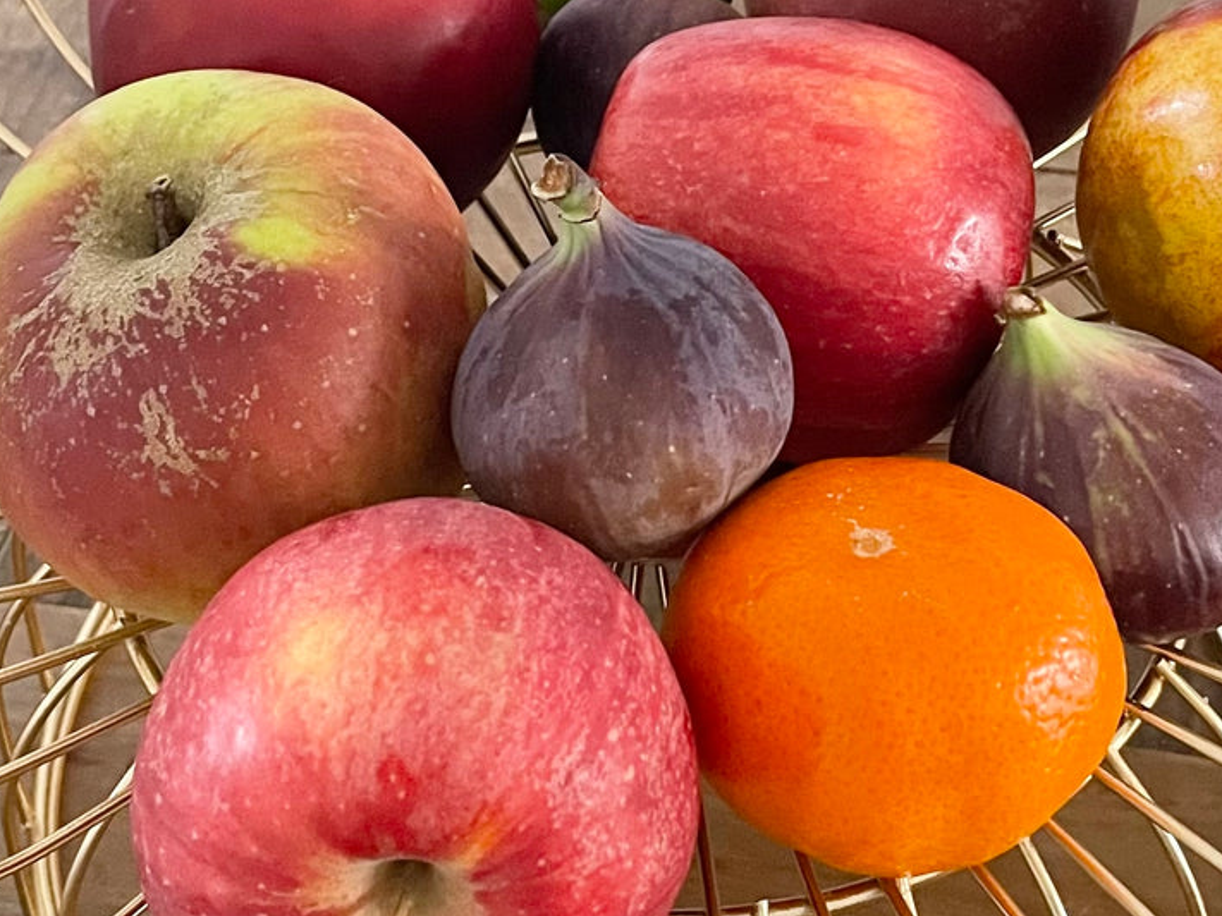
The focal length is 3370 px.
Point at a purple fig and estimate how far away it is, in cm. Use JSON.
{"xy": [619, 380], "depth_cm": 45.0}
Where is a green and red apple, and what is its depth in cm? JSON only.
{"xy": [210, 330], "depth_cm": 46.8}
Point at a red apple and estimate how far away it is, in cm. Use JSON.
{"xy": [416, 782], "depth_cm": 42.3}
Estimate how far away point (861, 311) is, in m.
0.50
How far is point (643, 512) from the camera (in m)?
0.46
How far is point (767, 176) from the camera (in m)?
0.50
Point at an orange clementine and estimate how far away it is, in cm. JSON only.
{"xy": [896, 662], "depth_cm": 44.2}
